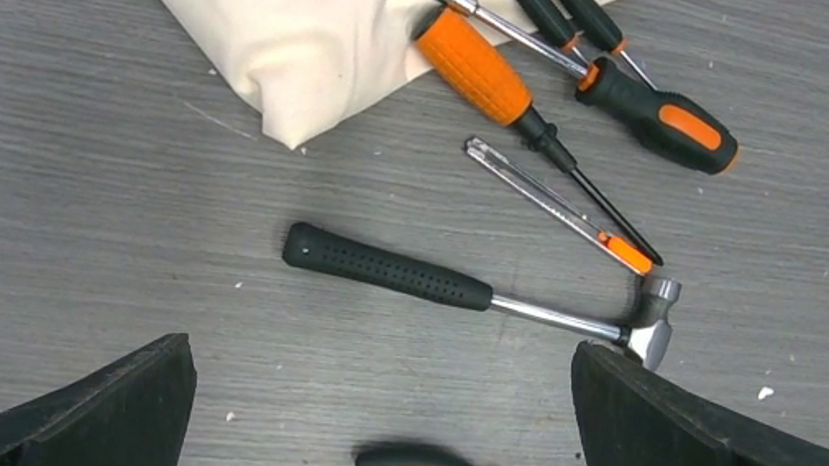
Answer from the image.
### Would shifting the gripper to the left, as the camera sees it, shrink its sideways misalignment with the thin black shaft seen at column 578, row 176?
no

### Say someone nudges the thin black shaft straight toward the middle of the picture. Would it slide left or right?
left

